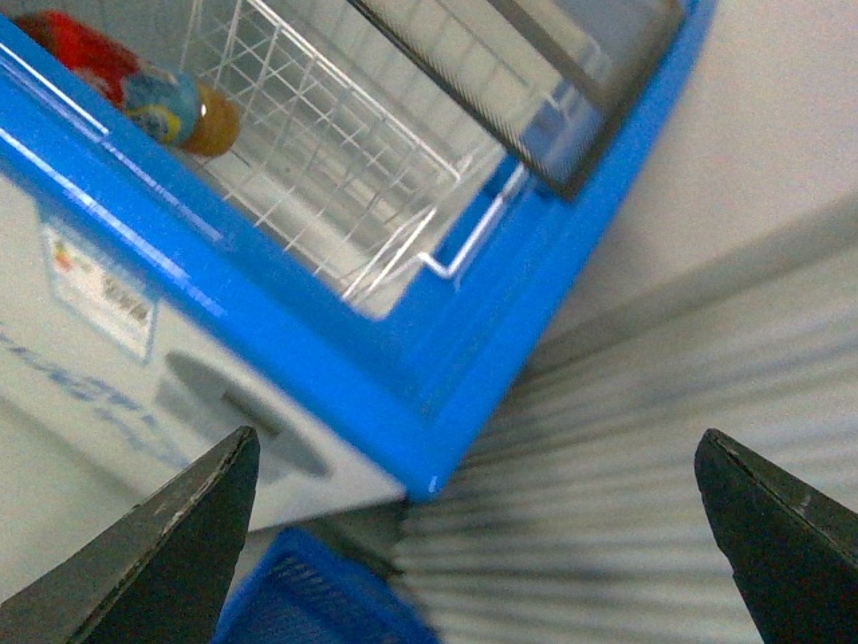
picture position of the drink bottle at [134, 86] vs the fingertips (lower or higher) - Higher.
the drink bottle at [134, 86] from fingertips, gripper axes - 21 centimetres to the left, 3 centimetres up and 31 centimetres forward.
